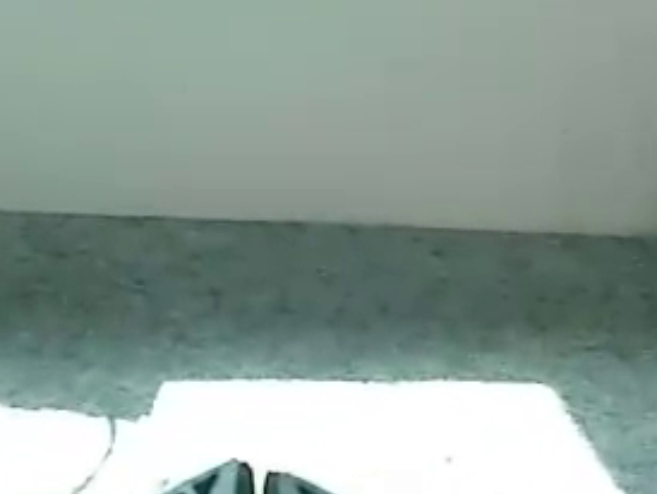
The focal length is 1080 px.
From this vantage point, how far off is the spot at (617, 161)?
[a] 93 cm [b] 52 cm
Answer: b
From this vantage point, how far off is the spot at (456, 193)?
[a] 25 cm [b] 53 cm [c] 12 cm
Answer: b
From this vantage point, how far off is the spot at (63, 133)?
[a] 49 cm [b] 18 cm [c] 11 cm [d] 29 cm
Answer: a
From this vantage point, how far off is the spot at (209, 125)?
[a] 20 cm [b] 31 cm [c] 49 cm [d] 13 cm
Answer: c
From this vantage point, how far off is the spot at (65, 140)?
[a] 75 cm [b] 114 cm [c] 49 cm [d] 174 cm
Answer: c
